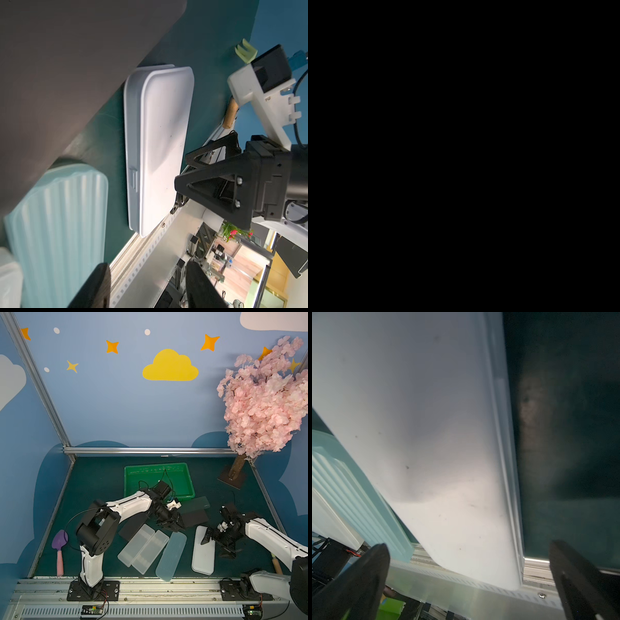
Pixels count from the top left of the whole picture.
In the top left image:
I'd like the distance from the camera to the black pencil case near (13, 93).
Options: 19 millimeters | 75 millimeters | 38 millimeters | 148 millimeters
75 millimeters
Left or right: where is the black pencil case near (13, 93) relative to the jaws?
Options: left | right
left
